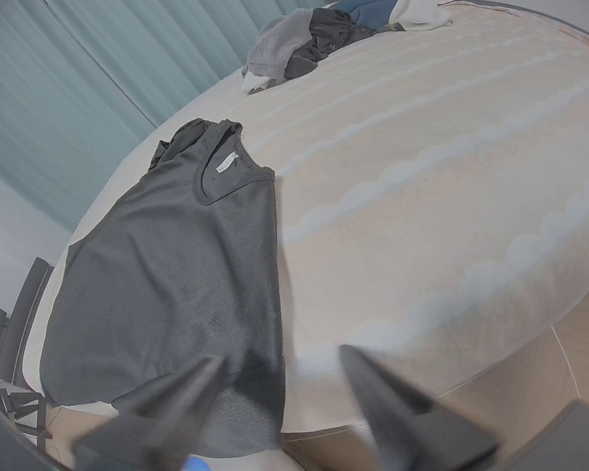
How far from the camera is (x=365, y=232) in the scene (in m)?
0.112

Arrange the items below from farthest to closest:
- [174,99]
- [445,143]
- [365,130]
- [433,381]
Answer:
1. [174,99]
2. [365,130]
3. [445,143]
4. [433,381]

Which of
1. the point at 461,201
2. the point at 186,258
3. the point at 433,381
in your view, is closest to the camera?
the point at 433,381

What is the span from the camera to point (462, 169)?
10.4 cm

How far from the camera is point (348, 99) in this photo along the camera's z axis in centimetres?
21.0

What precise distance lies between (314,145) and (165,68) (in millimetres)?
1613

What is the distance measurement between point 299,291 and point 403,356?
0.194 feet

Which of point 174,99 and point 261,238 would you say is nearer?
point 261,238

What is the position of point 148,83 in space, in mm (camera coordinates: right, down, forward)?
(-980, -1063, 1070)

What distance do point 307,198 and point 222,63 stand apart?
5.237 ft

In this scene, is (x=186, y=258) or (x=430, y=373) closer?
(x=430, y=373)

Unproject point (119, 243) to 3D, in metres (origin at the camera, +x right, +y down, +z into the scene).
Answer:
(-0.292, 0.012, 0.287)

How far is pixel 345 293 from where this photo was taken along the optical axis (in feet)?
0.322

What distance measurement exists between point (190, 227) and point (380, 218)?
7.68 inches

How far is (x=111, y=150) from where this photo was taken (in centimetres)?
127.6

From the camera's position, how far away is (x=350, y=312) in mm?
93

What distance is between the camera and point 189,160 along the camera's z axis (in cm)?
29.8

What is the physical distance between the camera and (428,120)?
13.9 cm

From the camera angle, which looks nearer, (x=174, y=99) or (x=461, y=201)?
(x=461, y=201)

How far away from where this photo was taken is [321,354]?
8.9cm

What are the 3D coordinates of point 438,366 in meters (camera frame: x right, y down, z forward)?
(0.063, 0.055, 0.072)

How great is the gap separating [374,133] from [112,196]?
2.456ft

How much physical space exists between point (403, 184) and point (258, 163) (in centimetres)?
13.7
